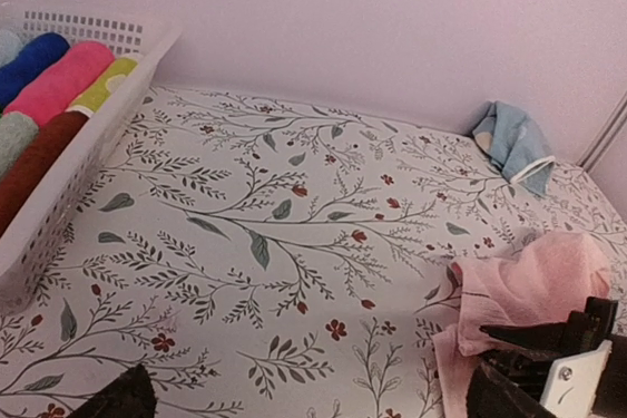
Would the right arm have the shorter reach to the dark blue roll at 47,49, if arms stood at the photo's left and right edges? No
After a vertical cut through the gripper's center, which piece, left or right, should I keep to hold on to the dark blue roll at 47,49? Left
